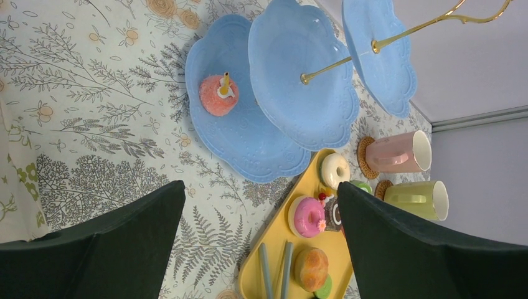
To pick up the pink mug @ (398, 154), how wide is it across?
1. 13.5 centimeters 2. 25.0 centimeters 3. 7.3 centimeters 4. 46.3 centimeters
3
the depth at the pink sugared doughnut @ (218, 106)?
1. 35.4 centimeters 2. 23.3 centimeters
1
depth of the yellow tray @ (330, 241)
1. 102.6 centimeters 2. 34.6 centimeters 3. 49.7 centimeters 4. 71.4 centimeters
3
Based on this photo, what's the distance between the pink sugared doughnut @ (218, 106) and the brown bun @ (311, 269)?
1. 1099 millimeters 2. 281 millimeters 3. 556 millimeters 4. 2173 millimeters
2
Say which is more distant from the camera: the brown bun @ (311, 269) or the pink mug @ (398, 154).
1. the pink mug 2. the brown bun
1
